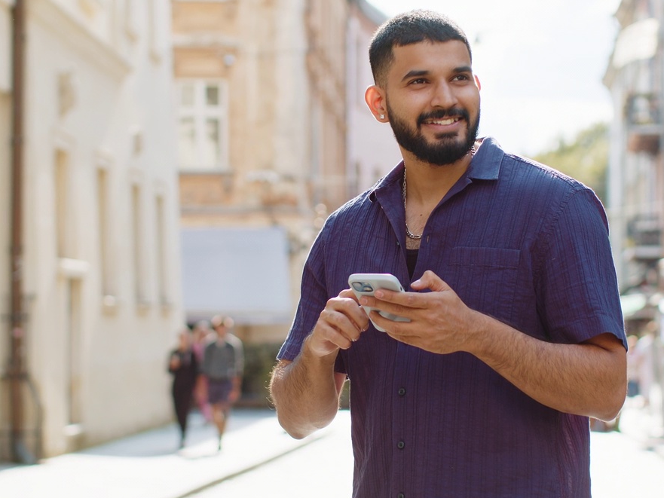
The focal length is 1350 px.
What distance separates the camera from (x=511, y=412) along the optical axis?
2575 millimetres

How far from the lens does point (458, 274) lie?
8.69ft

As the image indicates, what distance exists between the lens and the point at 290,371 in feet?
9.66

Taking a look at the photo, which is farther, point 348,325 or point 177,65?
point 177,65

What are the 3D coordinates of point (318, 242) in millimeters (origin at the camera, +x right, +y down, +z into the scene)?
(-30, -15, 3003)

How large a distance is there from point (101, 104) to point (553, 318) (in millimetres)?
19081

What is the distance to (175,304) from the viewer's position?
2670 cm

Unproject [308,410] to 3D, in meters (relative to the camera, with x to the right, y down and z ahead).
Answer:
(-0.05, 0.35, 2.94)

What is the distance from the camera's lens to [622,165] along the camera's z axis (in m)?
60.3

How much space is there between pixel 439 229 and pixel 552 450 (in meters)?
0.49

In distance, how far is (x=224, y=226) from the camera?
33.1m

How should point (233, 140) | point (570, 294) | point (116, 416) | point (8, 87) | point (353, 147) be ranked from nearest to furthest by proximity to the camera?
point (570, 294) → point (8, 87) → point (116, 416) → point (233, 140) → point (353, 147)

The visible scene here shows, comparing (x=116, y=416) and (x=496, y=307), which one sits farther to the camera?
(x=116, y=416)

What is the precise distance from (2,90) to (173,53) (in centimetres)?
1656

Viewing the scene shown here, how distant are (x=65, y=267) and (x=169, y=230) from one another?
25.8ft

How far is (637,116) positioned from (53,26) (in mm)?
28356

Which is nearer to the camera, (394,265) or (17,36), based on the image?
(394,265)

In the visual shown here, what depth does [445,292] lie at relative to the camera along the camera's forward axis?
2.39 m

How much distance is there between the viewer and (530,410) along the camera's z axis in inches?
102

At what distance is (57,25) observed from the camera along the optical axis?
60.4 ft

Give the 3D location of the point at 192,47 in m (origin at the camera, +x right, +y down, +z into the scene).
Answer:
(-3.41, -4.93, 33.09)

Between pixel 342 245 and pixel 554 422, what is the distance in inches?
24.1

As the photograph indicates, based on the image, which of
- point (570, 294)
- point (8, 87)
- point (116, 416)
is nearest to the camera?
point (570, 294)
